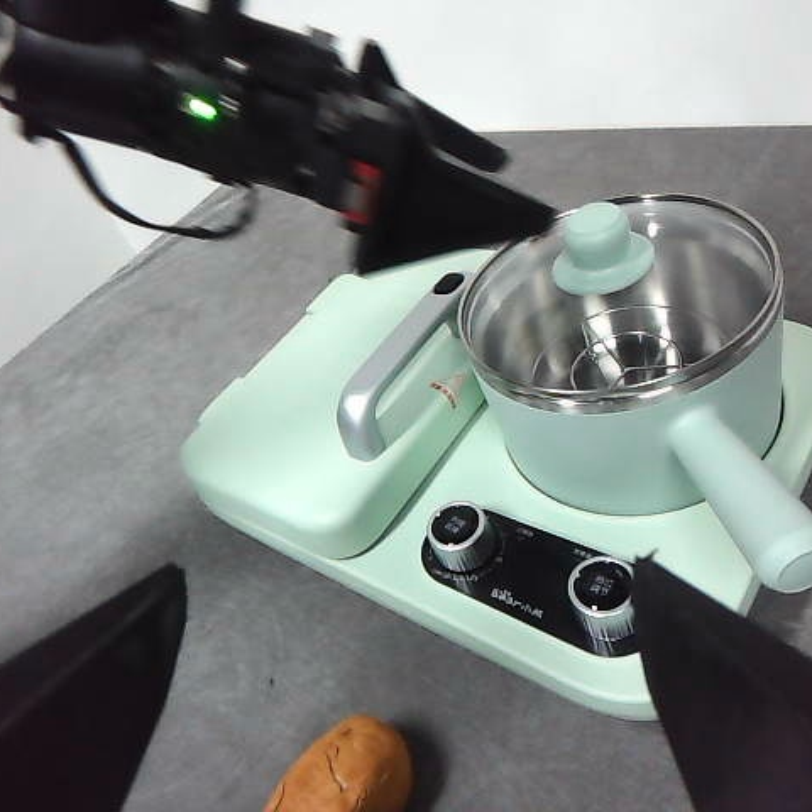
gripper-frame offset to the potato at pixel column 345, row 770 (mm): 30 to the left; 221 down; 171 forward
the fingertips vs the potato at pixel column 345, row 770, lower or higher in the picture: higher
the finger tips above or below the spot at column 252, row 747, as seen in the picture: above
